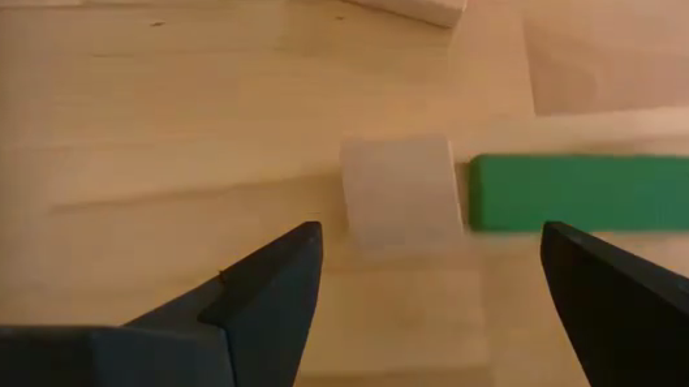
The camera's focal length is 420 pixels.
Q: Imagine showing someone this image flipped left-to-right; which object would they see farther right, the small plain tan wooden block seen at (401, 190) or the flat green rectangular block seen at (586, 193)?
A: the small plain tan wooden block
Q: A guess about which side of the small plain tan wooden block seen at (401, 190) the flat green rectangular block seen at (586, 193) is on turned out correct. Which side was guessed, right or left?
A: right
